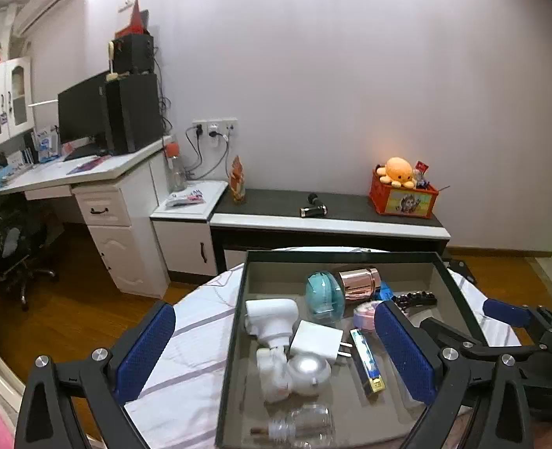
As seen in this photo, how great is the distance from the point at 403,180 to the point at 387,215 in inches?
7.69

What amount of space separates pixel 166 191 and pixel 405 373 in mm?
1282

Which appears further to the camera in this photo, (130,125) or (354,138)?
(354,138)

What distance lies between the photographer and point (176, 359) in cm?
22.2

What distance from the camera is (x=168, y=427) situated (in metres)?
0.152

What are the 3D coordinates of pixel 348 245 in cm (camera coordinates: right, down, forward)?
(31.9, 8.9, 103.2)

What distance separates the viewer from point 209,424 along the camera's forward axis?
163mm

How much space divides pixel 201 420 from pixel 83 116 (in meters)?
1.538

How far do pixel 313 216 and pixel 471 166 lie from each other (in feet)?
3.690

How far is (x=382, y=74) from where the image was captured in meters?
0.950

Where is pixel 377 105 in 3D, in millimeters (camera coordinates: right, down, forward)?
(515, -608, 1042)

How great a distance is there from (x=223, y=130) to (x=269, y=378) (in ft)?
3.952

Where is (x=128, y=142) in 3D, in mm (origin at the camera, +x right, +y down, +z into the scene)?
(-657, -373, 889)

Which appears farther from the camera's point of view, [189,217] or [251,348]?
[189,217]

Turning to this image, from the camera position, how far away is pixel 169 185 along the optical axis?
1.196 m

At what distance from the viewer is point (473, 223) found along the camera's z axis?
1319 millimetres

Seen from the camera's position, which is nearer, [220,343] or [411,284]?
[220,343]

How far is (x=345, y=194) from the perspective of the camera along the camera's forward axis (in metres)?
1.309

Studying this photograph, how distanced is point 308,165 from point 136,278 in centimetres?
107.6

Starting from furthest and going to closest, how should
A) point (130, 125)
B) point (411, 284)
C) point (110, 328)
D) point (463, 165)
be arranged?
point (463, 165) → point (110, 328) → point (130, 125) → point (411, 284)

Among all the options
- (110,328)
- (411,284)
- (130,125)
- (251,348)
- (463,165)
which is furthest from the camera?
(463,165)

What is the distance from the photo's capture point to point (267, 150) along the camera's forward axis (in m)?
1.219

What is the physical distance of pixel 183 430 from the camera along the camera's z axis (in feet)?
0.498
